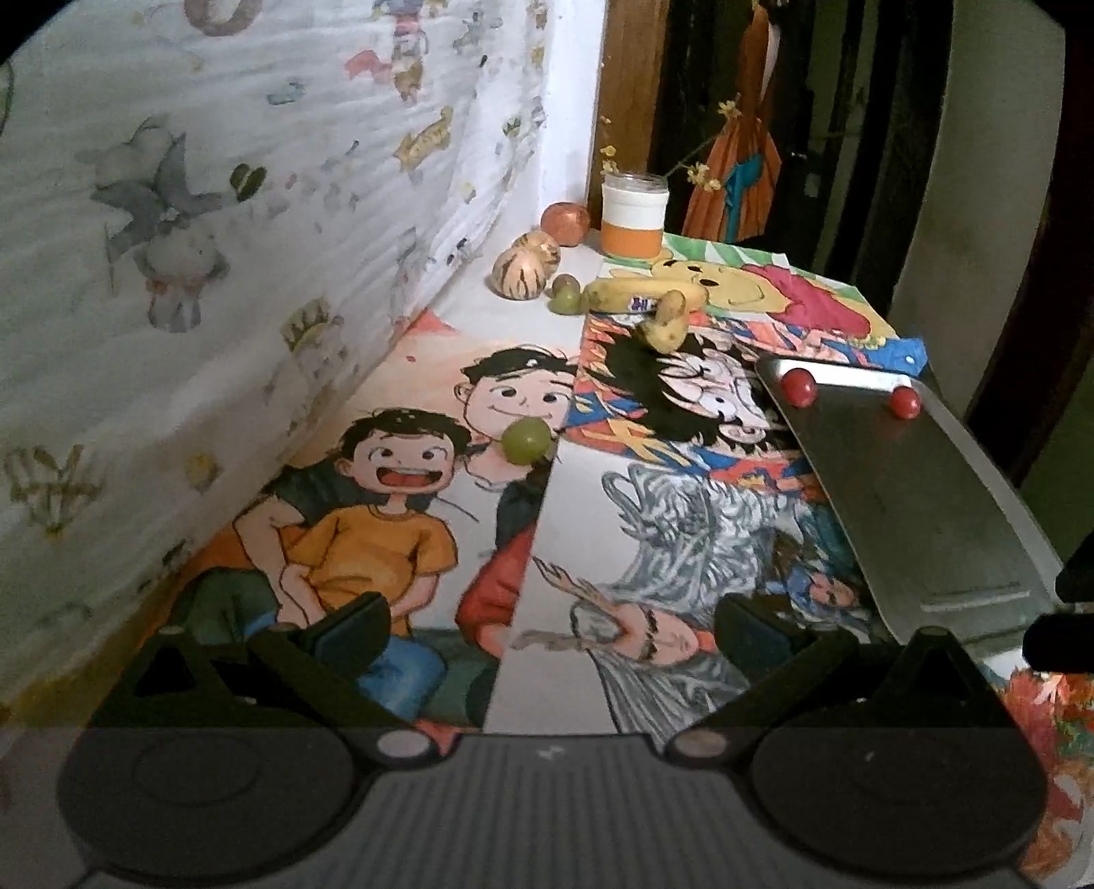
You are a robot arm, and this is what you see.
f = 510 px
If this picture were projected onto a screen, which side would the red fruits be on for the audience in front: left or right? right
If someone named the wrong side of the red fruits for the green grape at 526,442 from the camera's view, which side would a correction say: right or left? left
